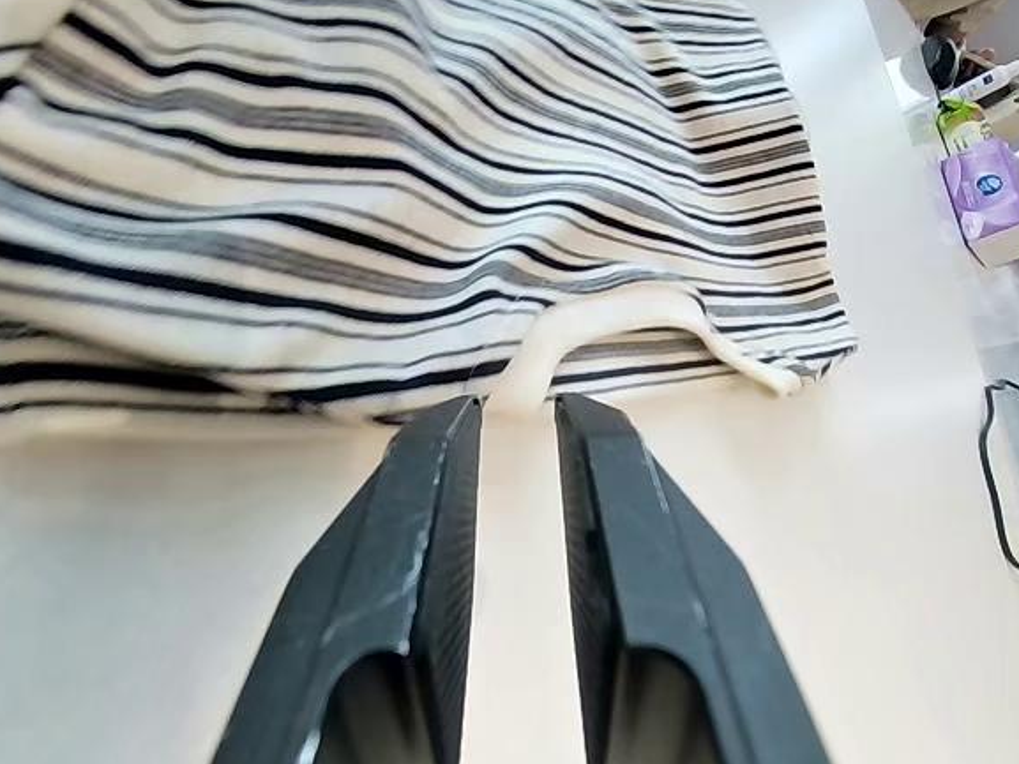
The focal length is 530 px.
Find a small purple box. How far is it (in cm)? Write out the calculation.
Position in the image: (988, 205)
Endpoints: (973, 143), (1012, 262)
Apparent span = √((1012 - 973)² + (262 - 143)²) = 125 px
Actual span ≈ 14.9 cm
Distance = focal length × actual span / apparent span = 530 × 14.9 / 125 = 63.2 cm
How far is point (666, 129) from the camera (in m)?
0.254
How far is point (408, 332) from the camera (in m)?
0.137
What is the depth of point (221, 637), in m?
0.106
